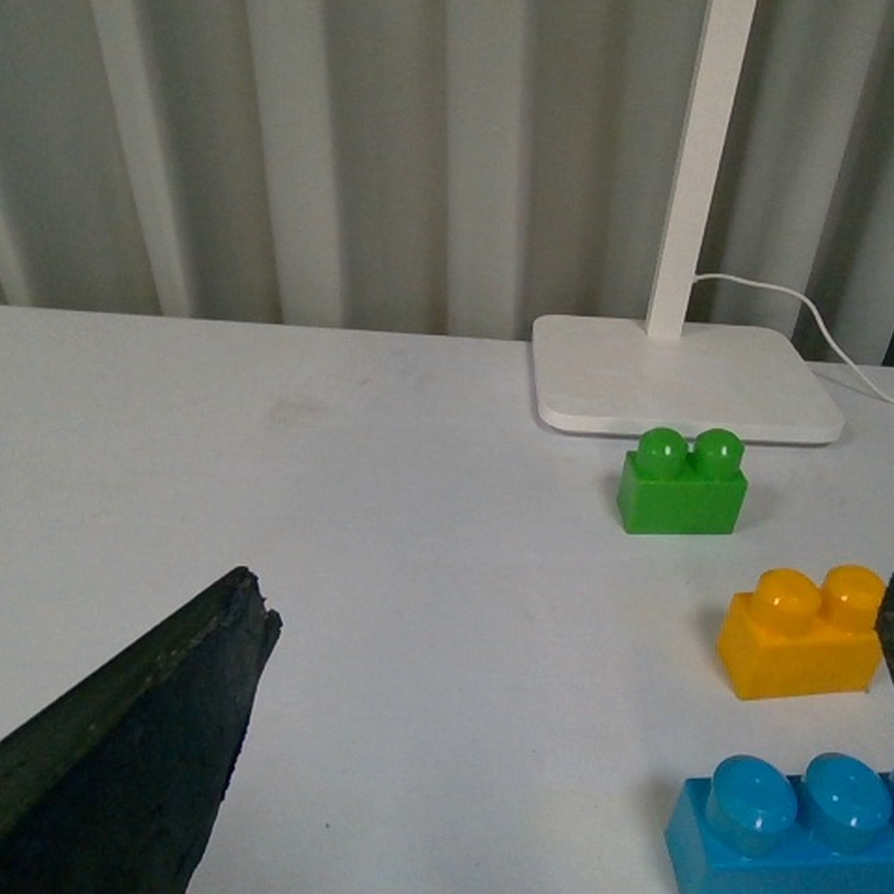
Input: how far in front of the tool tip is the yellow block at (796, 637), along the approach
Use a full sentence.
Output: Only counting the approach direction, the yellow block at (796, 637) is forward of the fingertip plane by 159 mm.
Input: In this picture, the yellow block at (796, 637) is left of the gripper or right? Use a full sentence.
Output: The yellow block at (796, 637) is positioned to the gripper's right.
